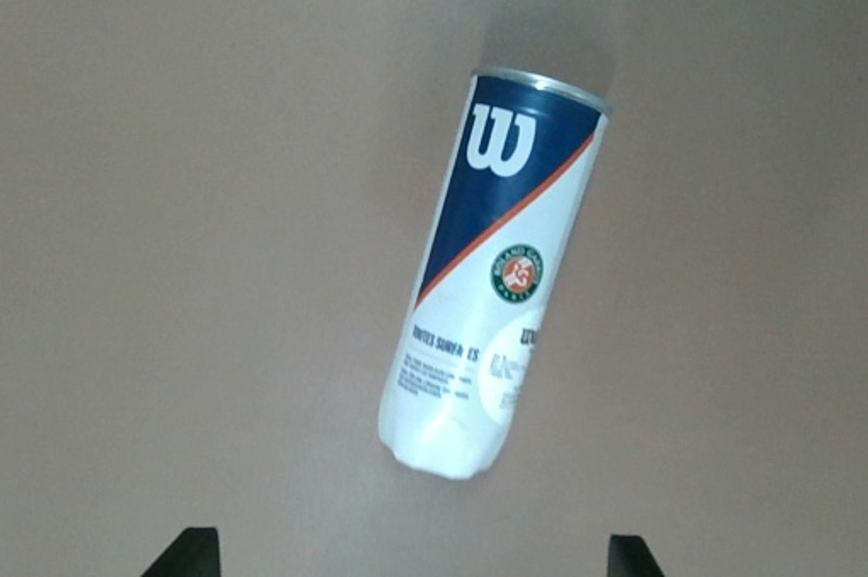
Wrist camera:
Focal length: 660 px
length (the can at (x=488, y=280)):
21.0 cm.
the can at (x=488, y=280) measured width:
6.9 cm.
